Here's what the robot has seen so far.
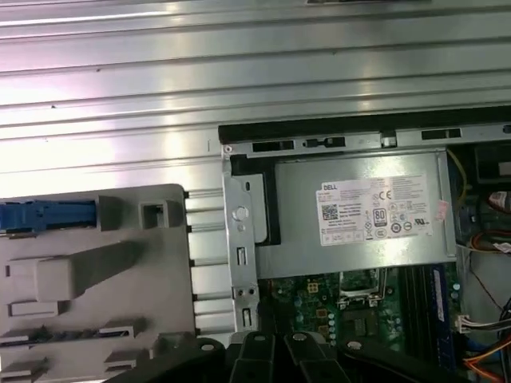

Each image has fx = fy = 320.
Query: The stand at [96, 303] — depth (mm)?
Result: approx. 355 mm
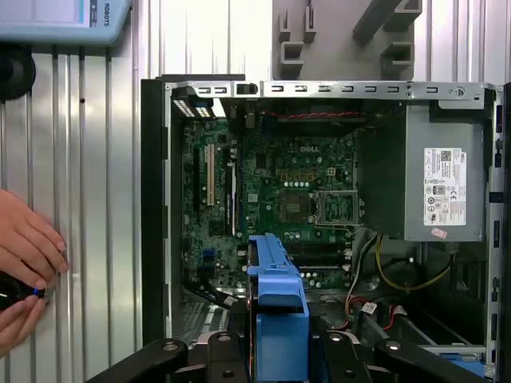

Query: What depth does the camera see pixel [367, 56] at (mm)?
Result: approx. 463 mm
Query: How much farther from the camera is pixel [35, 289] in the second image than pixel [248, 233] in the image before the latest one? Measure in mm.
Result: 248 mm
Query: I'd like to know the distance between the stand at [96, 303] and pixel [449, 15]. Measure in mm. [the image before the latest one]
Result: approx. 546 mm
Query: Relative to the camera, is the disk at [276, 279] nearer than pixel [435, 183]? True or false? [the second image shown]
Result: true
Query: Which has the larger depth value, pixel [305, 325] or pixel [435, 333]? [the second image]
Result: pixel [435, 333]
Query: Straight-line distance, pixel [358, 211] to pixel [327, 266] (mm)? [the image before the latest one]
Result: approx. 43 mm
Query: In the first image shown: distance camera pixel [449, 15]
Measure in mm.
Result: approx. 388 mm
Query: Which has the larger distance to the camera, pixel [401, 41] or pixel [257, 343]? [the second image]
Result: pixel [401, 41]
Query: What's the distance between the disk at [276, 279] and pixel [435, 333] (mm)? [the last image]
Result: approx. 322 mm
